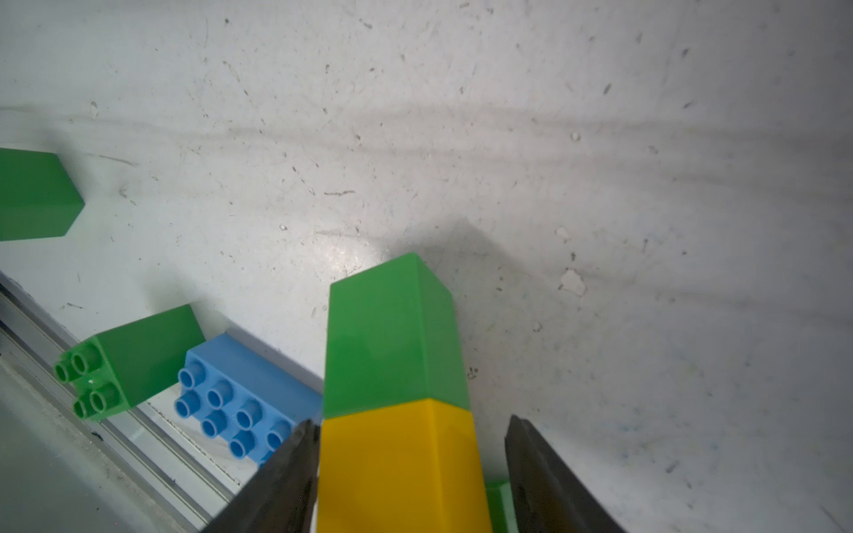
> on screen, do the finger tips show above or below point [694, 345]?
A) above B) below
B)
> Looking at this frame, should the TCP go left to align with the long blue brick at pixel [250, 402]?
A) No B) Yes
B)
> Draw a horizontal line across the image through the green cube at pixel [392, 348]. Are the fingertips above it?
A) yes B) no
B)
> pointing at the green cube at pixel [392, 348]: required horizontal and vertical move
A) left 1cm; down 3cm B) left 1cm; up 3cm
B)
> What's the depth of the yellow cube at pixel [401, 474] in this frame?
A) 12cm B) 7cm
B)
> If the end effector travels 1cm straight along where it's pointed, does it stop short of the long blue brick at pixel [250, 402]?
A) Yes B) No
A)
